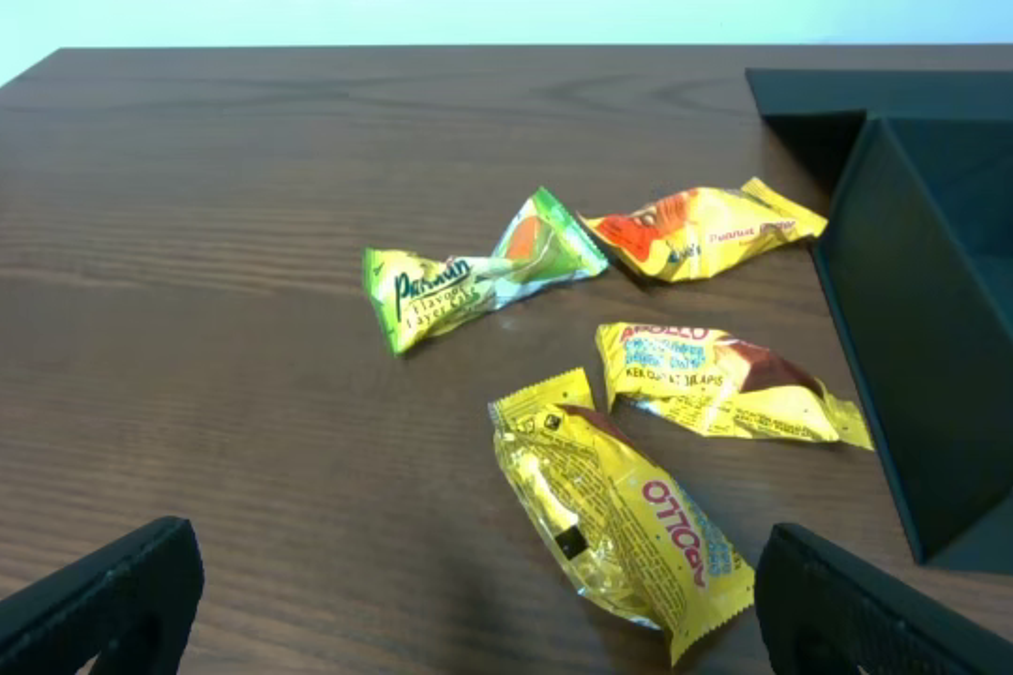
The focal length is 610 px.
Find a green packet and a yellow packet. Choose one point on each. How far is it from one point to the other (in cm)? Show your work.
Green packet: pixel (428, 297), depth ~ 29.3 cm
Yellow packet: pixel (650, 561), depth ~ 19.9 cm
Gap in the image plane ~ 12.2 cm
Depth gap = 29.3 - 19.9 = 9.4 cm
Straight-line distance = sqrt(gap in the image plane**2 + depth gap**2) = sqrt(12.2**2 + 9.4**2) = 15.4 cm
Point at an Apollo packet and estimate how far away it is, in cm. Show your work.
Pixel: (704, 227)
Edges: (695, 188), (718, 271)
Apparent span = sqrt((718 - 695)**2 + (271 - 188)**2) = 86 px
Physical span ~ 4.5 cm
Depth = focal length * physical span / apparent span = 610 * 4.5 / 86 = 31.9 cm
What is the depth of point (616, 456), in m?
0.217
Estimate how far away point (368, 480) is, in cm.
25.6
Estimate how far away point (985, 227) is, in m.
0.300
